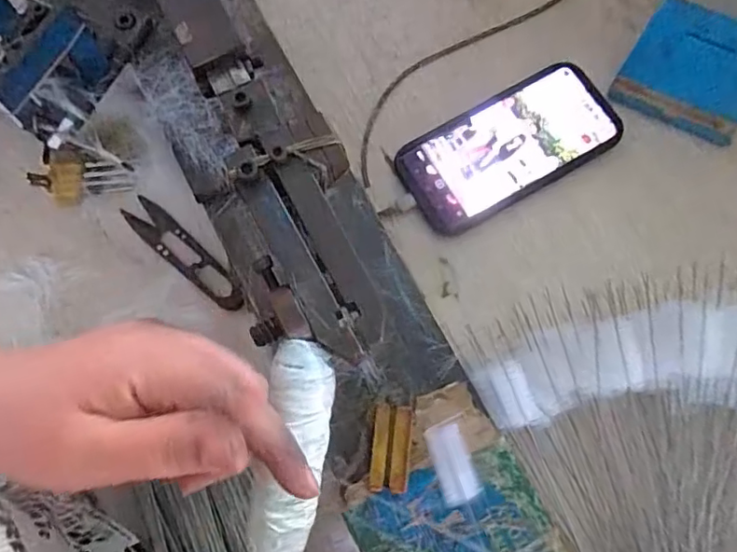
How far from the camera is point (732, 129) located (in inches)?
17.18

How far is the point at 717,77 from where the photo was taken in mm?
419

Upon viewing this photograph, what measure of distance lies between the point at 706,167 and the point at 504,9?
206 millimetres

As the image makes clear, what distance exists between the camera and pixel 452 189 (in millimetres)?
425

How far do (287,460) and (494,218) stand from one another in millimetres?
276

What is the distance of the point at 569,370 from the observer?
1.178ft

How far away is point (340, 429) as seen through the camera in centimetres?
34.9

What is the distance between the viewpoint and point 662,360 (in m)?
0.336

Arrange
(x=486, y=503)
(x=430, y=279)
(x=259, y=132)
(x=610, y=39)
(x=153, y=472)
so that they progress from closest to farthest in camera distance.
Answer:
(x=153, y=472), (x=259, y=132), (x=486, y=503), (x=430, y=279), (x=610, y=39)

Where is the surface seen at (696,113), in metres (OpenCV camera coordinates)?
(0.254, -0.126, 0.438)

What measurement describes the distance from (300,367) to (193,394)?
5.8cm

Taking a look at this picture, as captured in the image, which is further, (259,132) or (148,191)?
(148,191)

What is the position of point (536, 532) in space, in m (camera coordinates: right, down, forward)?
(0.098, 0.150, 0.329)

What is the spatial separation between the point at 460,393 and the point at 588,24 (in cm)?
33.3

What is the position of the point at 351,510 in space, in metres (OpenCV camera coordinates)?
(-0.010, 0.139, 0.334)

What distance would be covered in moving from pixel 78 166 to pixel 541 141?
0.354 metres

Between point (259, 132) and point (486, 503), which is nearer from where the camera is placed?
point (259, 132)

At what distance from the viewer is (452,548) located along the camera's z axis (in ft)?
1.073

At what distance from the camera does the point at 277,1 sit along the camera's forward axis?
48.9cm

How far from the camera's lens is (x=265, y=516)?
23.9cm

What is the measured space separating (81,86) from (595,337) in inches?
14.86

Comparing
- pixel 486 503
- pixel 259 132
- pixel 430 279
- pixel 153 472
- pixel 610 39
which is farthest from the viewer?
pixel 610 39

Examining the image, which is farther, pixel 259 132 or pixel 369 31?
pixel 369 31
